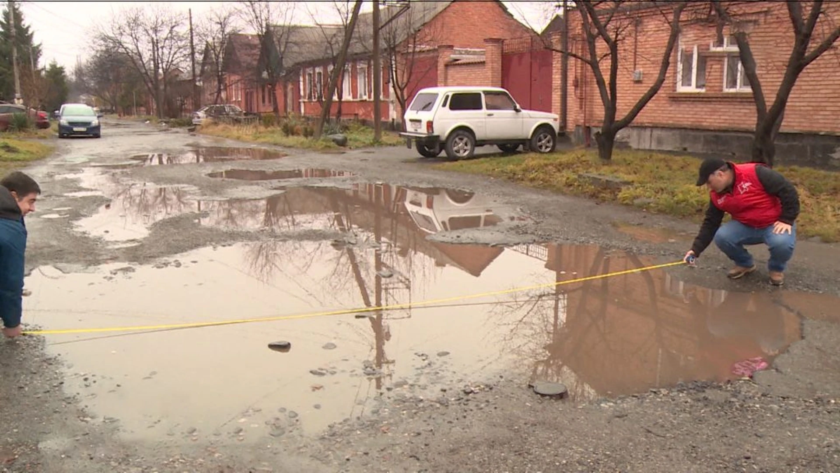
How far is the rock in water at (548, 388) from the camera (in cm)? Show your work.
Edge pixels: (531, 386), (567, 389)
Actual size: about 21.7 cm
Size in the image = sqrt((567 - 531)^2 + (389 - 386)^2) = 36 px
Focal length: about 700 px
Depth = focal length * actual size / size in the image = 700 * 21.7 / 36 = 421.9 cm
